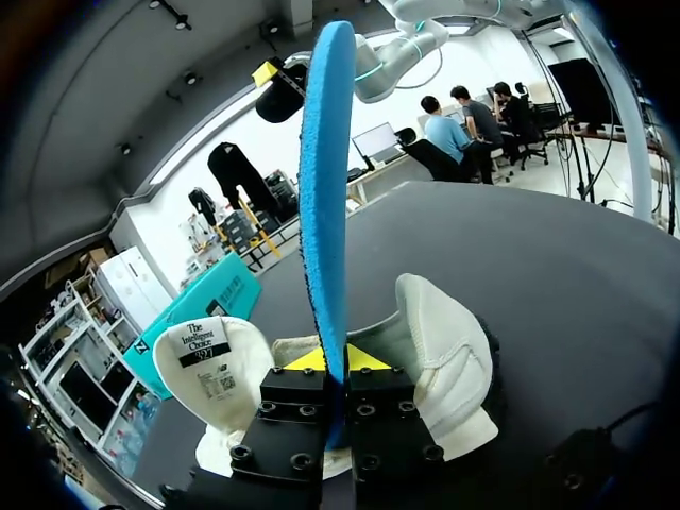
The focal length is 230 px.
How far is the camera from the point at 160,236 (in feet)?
9.228

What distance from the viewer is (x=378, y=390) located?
0.069 metres

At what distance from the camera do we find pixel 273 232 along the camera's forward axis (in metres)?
2.631

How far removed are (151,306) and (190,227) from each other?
1.420m

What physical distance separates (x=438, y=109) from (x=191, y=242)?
3836mm

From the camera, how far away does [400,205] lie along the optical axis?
0.666 meters

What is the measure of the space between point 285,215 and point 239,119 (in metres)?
1.692

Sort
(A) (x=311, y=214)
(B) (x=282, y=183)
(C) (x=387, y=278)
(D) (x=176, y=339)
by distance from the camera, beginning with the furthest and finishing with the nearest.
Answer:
(B) (x=282, y=183)
(C) (x=387, y=278)
(D) (x=176, y=339)
(A) (x=311, y=214)

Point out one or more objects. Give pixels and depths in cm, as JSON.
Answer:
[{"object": "blue insole", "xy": [324, 191], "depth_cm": 6.2}]

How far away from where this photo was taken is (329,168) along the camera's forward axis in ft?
0.196

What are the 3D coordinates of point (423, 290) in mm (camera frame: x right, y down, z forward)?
(46, 16, 114)

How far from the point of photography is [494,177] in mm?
2260

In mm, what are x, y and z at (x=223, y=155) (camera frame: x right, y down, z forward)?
(-1122, -1026, 1823)

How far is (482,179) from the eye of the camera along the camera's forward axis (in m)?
2.009

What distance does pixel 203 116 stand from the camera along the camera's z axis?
7.163 feet

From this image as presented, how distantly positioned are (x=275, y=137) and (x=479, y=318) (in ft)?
10.638

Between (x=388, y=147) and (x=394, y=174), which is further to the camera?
(x=394, y=174)
